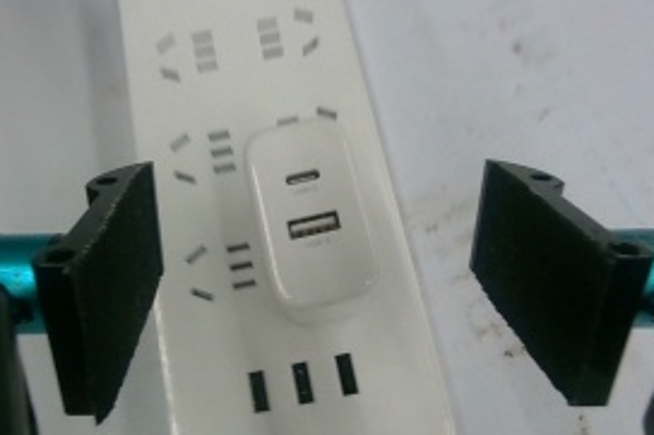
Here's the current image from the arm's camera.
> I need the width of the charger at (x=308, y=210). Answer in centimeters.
3.5 cm
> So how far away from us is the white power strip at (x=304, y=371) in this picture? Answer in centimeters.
16.3 cm
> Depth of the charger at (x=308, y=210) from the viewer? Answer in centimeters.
17.8 cm
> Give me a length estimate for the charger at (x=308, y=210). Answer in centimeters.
6.9 cm
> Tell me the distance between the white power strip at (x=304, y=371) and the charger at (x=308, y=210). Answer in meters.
0.053 m
